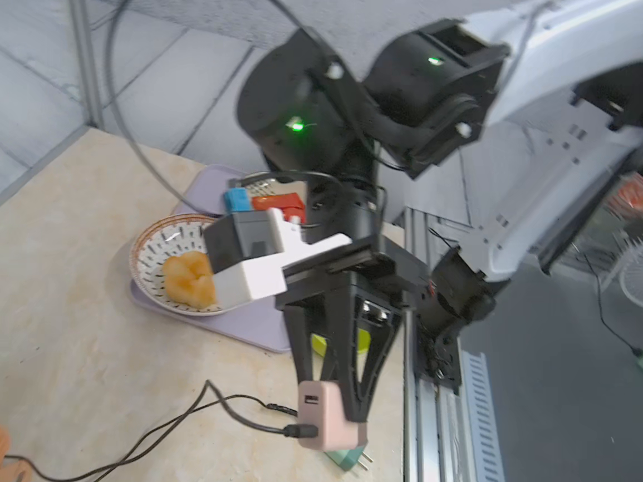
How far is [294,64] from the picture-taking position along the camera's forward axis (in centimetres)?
23.9

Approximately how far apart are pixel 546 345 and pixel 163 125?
833mm

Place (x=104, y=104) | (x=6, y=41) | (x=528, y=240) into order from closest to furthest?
(x=528, y=240) < (x=6, y=41) < (x=104, y=104)

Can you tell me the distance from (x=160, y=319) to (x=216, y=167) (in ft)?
1.235

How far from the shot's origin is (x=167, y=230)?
576 millimetres

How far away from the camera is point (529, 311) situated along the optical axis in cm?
73.9

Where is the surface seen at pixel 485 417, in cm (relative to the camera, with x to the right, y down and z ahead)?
(22.4, 23.5, 54.8)

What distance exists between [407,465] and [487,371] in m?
0.218

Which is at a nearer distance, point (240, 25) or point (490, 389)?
point (490, 389)

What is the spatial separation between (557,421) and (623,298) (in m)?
0.393

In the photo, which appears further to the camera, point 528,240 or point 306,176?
point 528,240

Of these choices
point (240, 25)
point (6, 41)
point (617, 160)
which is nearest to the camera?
point (617, 160)

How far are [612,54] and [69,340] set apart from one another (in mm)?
596

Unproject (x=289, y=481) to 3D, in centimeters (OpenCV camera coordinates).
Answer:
(-3.6, 25.9, 40.1)

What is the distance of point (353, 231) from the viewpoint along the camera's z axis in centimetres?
26.6

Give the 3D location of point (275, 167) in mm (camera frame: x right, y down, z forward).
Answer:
(-35, -48, 277)

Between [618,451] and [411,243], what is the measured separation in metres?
0.413

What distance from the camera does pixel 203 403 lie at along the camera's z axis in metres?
0.429

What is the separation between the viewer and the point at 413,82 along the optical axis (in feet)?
0.929

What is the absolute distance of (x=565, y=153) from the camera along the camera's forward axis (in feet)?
1.505

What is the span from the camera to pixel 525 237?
1.684ft

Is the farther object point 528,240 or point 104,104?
point 104,104

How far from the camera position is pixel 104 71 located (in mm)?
736
